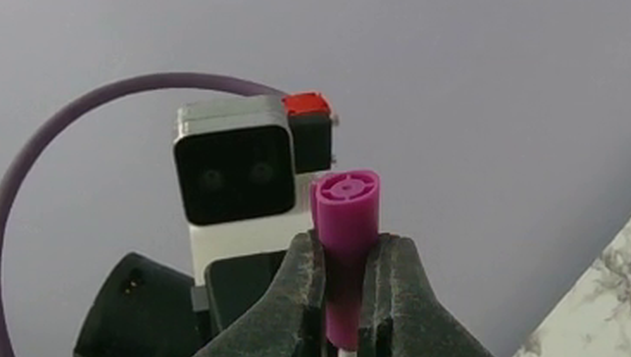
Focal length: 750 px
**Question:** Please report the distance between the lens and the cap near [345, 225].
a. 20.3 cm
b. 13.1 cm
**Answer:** b.

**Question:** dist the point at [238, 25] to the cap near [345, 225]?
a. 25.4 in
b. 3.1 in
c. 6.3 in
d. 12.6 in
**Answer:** a.

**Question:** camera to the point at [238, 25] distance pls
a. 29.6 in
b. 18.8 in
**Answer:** a.

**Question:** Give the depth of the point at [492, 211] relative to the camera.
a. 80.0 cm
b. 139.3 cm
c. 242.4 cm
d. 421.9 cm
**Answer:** a.

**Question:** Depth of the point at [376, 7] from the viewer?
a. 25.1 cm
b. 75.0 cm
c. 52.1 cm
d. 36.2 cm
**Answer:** b.

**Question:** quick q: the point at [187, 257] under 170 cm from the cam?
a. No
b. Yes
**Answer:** b.

